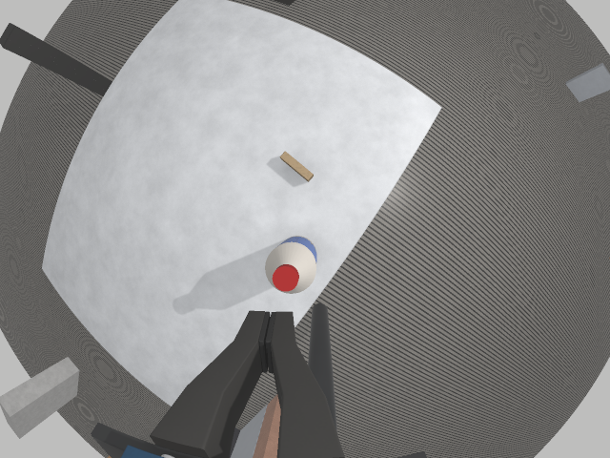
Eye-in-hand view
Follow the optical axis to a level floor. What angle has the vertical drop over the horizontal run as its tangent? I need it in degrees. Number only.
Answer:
86
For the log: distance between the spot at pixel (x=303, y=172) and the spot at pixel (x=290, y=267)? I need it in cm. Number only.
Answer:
20
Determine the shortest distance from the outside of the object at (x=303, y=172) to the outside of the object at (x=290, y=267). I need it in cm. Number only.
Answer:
10
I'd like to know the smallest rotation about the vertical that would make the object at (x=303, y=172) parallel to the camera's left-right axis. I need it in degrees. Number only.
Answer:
41
